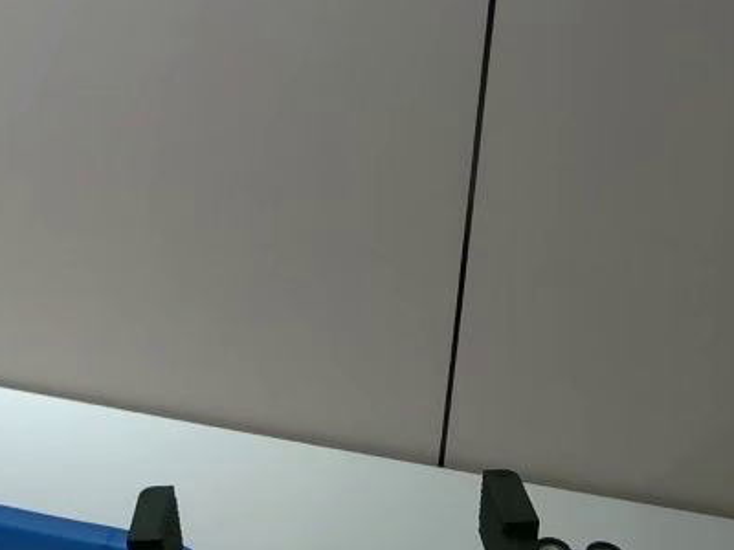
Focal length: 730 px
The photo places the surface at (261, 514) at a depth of 19.6 in.
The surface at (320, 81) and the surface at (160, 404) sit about 12.2 in from each other.
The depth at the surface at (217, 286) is 22.4 in.
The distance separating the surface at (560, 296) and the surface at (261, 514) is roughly 10.2 in.
